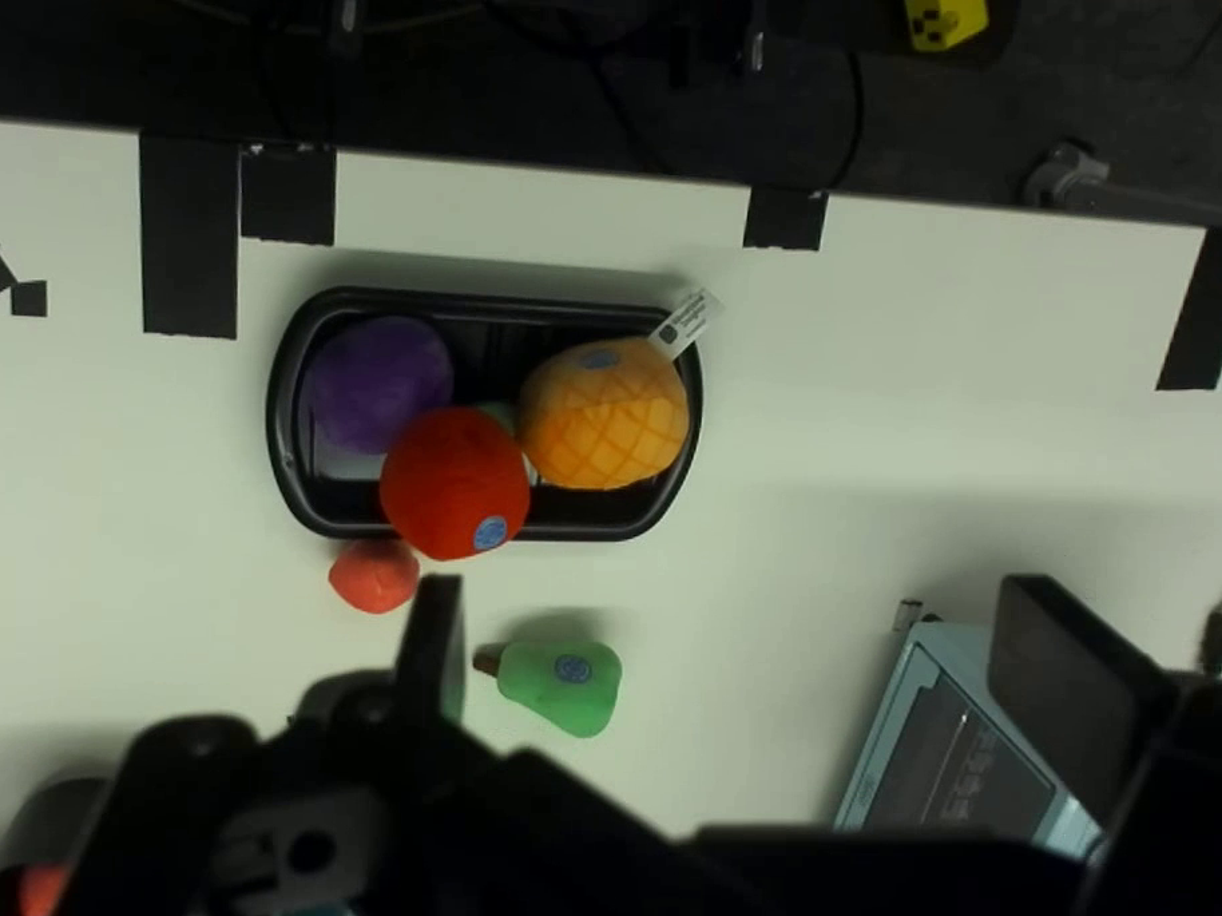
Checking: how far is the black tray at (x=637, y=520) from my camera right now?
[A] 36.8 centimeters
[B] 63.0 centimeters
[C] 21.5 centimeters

[B] 63.0 centimeters

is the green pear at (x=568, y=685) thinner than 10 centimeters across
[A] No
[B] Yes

[B] Yes

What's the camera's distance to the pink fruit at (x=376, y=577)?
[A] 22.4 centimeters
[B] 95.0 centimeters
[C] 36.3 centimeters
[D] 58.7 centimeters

[D] 58.7 centimeters

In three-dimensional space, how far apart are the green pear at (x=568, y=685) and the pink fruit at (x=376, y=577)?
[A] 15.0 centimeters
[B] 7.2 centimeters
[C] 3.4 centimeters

[A] 15.0 centimeters

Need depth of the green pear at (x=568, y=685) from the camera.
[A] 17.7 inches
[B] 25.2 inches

[B] 25.2 inches

